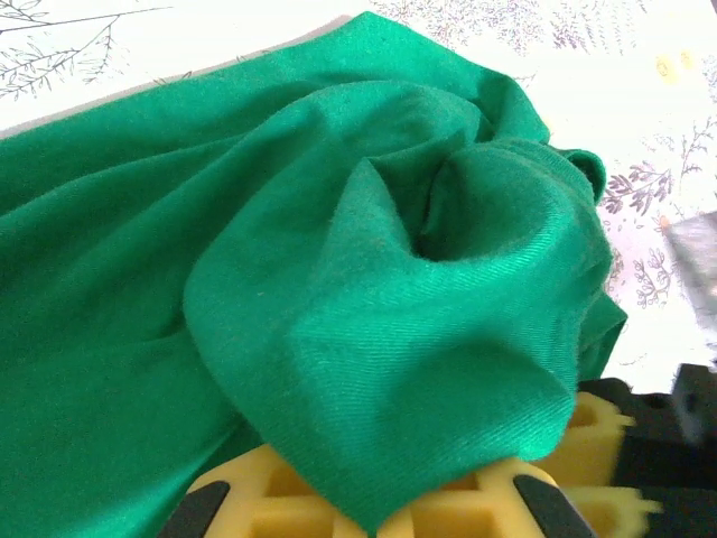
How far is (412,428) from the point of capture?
0.225ft

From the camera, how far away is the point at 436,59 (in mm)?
229

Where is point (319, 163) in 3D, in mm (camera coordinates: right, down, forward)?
(-15, -39, 158)

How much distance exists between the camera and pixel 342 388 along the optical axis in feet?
0.223

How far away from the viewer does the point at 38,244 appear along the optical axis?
0.449ft

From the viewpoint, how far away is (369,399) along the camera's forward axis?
0.069m

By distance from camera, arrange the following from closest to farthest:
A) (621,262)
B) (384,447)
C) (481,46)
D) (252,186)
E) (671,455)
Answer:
(384,447) → (671,455) → (252,186) → (481,46) → (621,262)

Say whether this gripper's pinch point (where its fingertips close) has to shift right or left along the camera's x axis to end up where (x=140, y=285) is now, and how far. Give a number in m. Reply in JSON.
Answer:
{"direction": "left", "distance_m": 0.076}

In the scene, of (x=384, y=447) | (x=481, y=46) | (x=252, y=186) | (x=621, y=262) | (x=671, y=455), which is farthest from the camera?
(x=621, y=262)

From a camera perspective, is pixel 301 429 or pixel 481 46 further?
pixel 481 46

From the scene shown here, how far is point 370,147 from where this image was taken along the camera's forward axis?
169mm

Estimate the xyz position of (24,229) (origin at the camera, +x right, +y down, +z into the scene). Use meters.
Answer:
(-0.105, -0.013, 0.134)

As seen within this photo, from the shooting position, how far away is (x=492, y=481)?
6.3 cm

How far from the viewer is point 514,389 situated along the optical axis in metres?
0.074

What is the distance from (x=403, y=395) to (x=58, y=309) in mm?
122

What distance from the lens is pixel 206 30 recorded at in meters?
0.188

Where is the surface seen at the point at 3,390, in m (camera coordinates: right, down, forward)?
(-0.106, 0.036, 0.128)

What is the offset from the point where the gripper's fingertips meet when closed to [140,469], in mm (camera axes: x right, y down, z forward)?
(-67, 24, 33)

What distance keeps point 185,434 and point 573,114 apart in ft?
0.994

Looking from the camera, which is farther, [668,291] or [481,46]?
[668,291]

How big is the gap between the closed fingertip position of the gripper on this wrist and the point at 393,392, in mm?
27

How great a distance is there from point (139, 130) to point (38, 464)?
4.52 inches

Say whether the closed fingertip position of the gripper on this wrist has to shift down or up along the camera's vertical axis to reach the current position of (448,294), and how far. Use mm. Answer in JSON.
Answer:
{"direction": "up", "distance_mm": 30}

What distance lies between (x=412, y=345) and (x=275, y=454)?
2.9cm

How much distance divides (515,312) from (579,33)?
321 millimetres

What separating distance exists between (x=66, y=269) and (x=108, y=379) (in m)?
0.038

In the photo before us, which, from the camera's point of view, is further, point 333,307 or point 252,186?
point 252,186
